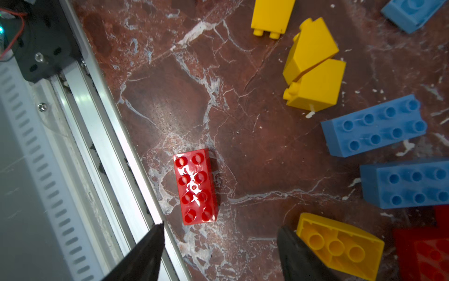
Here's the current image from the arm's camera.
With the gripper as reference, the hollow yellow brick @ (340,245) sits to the right.
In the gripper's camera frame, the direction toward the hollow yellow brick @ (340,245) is down.
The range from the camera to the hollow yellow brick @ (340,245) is thirteen centimetres.
